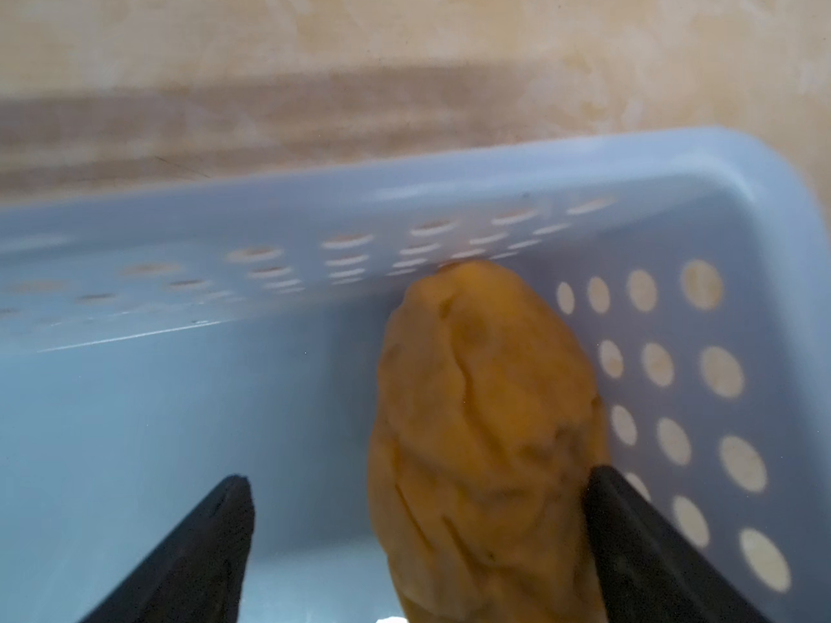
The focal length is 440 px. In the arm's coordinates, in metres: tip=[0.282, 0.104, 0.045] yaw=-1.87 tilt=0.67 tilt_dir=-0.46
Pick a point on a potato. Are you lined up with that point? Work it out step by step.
Potato: pixel (486, 428)
Going straight down, the gripper lands at: (421, 498)
Gap right in the image ~ 0.011 m
Gap up in the image ~ 0.016 m
Image right, in the arm's axes = (cos(yaw), sin(yaw)) = (cos(-1.87), sin(-1.87)) = (-0.295, -0.956)
Image up, in the arm's axes = (-sin(yaw), cos(yaw)) = (0.956, -0.295)
Move = gap right * image right + gap up * image up = 0.011 * (-0.295, -0.956) + 0.016 * (0.956, -0.295) = (0.012, -0.015) m
Target = tip + move = (0.282, 0.104) + (0.012, -0.015) = (0.294, 0.089) m
Length of the move = sqrt(0.012**2 + (-0.015)**2) = 0.019 m
Lined up (within 0.02 m)? 0.019 < 0.02, so yes
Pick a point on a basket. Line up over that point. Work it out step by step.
Basket: pixel (753, 166)
Going straight down, the gripper lands at: (421, 498)
Gap right in the image ~ 0.047 m
Gap up in the image ~ 0.057 m
Image right, in the arm's axes = (cos(yaw), sin(yaw)) = (cos(-1.87), sin(-1.87)) = (-0.295, -0.956)
Image up, in the arm's axes = (-sin(yaw), cos(yaw)) = (0.956, -0.295)
Move = gap right * image right + gap up * image up = 0.047 * (-0.295, -0.956) + 0.057 * (0.956, -0.295) = (0.041, -0.062) m
Target = tip + move = (0.282, 0.104) + (0.041, -0.062) = (0.323, 0.042) m
Length of the move = sqrt(0.041**2 + (-0.062)**2) = 0.074 m
Lined up already (within 0.02 m)? 0.074 >= 0.02, so no
